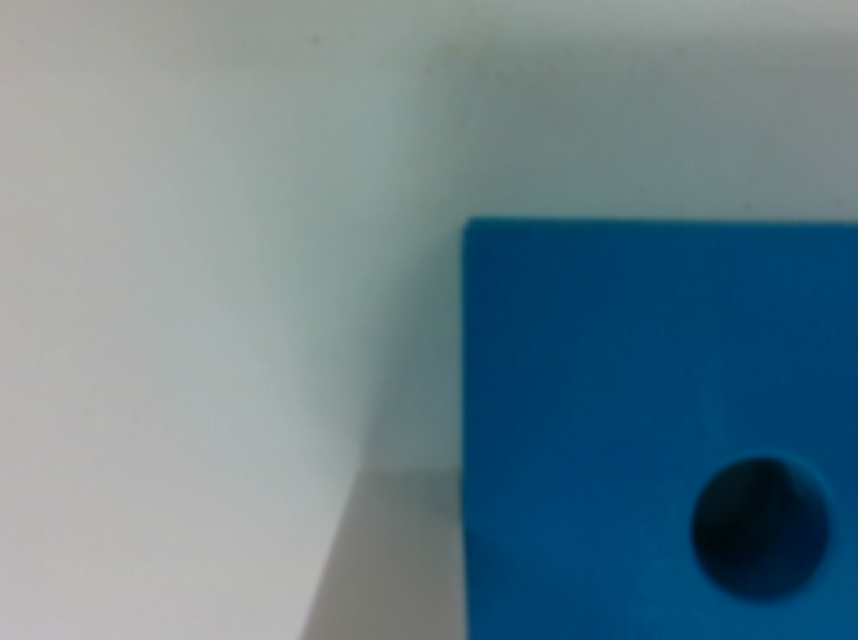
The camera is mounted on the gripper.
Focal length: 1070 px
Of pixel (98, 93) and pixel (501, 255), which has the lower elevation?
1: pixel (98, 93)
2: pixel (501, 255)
1
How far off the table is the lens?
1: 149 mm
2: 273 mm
1
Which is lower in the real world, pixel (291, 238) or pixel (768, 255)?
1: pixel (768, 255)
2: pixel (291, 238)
2
